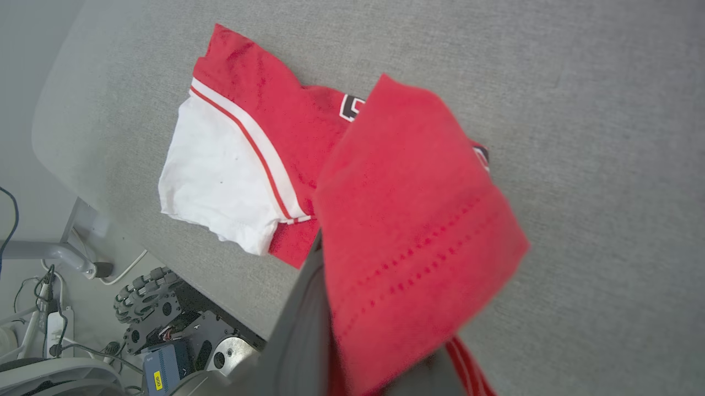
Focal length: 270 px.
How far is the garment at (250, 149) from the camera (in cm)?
22.8
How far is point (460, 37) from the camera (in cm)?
19.8
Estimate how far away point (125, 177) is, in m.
0.316
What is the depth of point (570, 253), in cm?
15.6
